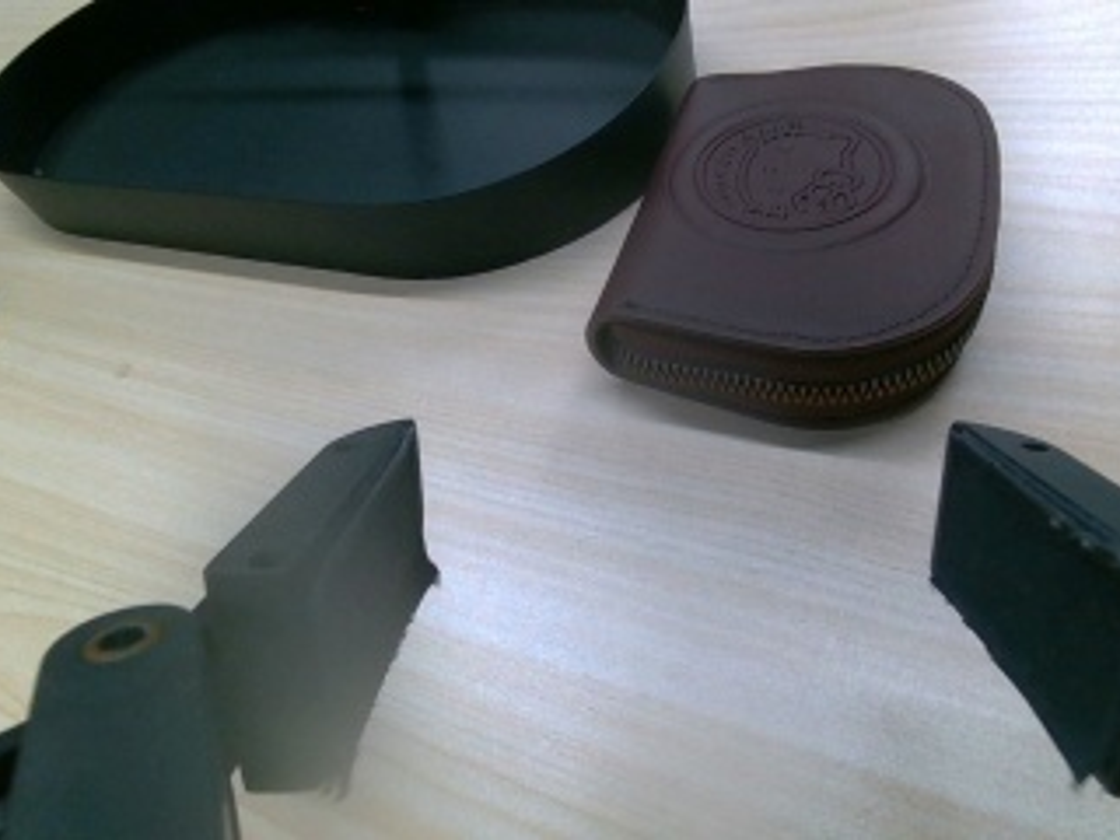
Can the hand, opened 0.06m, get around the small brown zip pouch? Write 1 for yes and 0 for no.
0
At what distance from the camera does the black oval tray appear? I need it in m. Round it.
0.28m
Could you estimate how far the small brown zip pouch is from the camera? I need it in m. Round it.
0.16m
